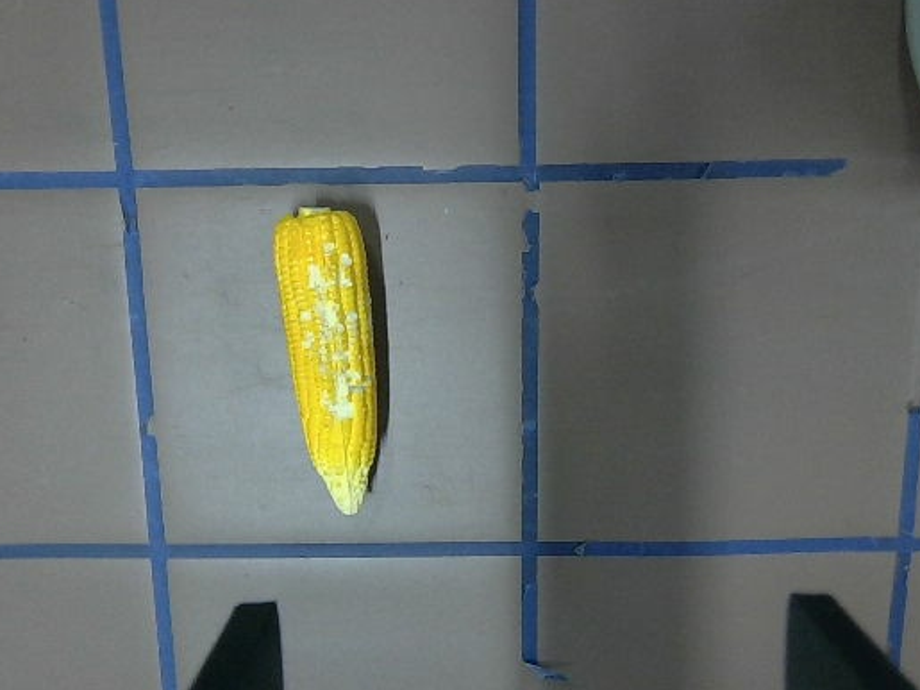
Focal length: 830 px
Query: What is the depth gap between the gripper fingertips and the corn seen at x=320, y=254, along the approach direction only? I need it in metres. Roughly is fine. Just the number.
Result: 0.30
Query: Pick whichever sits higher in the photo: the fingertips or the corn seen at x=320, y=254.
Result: the corn seen at x=320, y=254
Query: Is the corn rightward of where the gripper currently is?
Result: no
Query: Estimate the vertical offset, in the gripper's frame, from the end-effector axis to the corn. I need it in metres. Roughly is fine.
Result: 0.06 up
